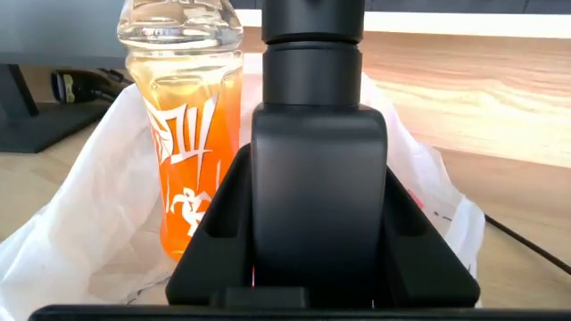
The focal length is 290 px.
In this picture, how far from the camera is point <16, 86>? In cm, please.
44.4
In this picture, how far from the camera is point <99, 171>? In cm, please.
19.2
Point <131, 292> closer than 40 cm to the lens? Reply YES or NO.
YES
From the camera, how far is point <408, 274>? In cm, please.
6.9
